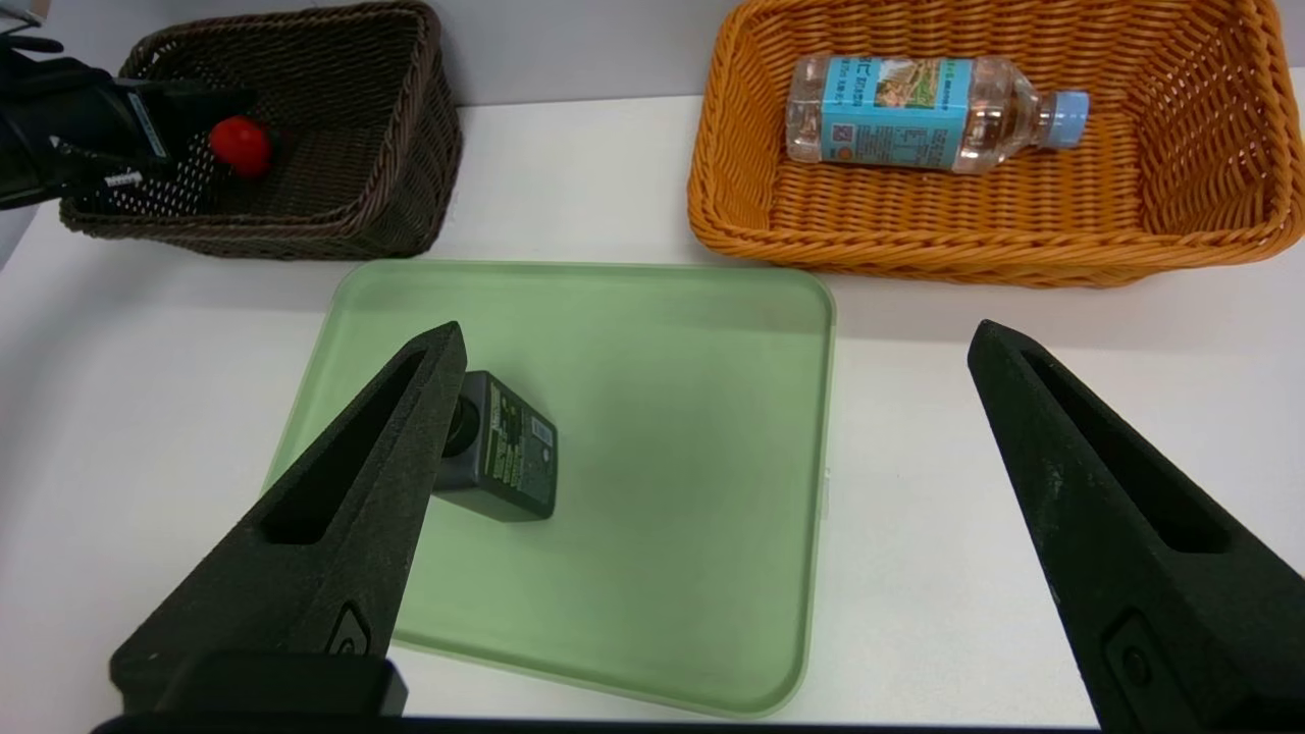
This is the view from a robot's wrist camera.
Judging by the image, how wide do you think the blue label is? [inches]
approx. 3.3 inches
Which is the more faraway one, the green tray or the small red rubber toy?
the small red rubber toy
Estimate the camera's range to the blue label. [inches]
approx. 15.6 inches
